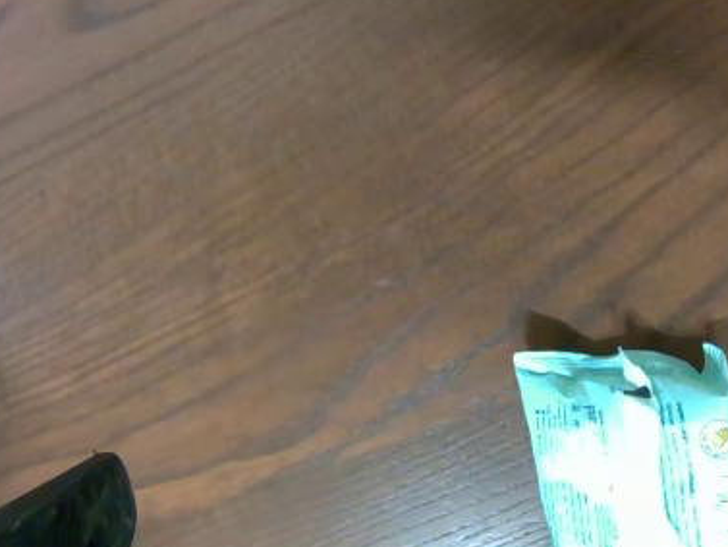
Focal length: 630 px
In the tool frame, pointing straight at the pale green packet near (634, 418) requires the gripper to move down.
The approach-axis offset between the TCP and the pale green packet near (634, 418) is 107 millimetres.
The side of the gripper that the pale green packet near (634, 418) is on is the right.
